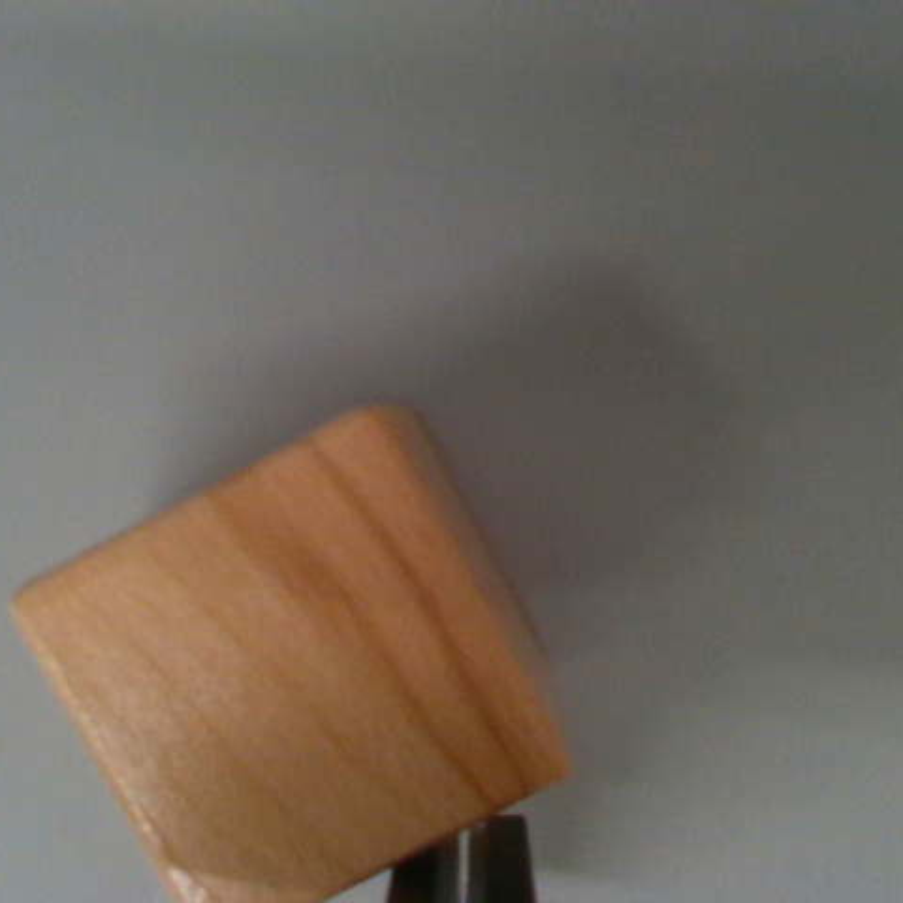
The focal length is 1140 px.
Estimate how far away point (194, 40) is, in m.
0.151
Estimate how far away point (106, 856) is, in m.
0.161
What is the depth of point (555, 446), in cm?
15.4
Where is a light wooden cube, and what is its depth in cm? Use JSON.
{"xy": [294, 672], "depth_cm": 11.9}
